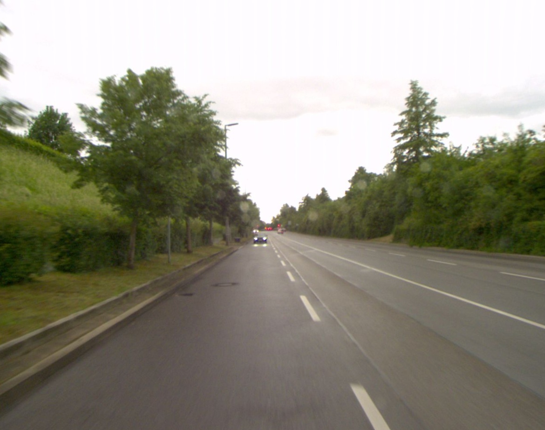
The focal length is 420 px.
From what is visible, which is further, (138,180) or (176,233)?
(176,233)

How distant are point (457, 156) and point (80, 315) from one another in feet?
101

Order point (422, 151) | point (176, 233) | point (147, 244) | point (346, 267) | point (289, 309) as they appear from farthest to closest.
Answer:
1. point (422, 151)
2. point (176, 233)
3. point (346, 267)
4. point (147, 244)
5. point (289, 309)

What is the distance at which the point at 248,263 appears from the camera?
2182 centimetres

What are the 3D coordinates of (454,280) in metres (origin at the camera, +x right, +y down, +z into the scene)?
(5.62, 2.06, 13.24)

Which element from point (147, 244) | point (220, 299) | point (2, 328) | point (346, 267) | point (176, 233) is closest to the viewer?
point (2, 328)

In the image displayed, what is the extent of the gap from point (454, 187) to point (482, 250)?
505cm

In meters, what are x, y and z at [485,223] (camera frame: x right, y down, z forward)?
(10.77, 0.46, 21.96)

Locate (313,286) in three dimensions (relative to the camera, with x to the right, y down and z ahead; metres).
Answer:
(1.21, 2.18, 12.79)

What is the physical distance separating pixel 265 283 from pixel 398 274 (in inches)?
195

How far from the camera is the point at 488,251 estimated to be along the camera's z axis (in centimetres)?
2123

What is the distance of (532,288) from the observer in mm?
11346

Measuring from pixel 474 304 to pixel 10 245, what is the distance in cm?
944

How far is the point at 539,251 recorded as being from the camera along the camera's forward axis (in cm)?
1761

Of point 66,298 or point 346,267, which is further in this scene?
point 346,267

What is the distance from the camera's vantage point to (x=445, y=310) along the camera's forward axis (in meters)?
8.75

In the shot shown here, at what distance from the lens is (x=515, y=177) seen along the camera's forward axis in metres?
20.8

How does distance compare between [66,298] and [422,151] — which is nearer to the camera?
[66,298]

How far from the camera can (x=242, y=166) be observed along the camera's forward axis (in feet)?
70.1

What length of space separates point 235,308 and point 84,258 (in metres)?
4.15

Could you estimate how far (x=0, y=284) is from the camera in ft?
24.7

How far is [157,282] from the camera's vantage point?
11670 mm

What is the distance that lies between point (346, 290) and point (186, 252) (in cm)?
1305
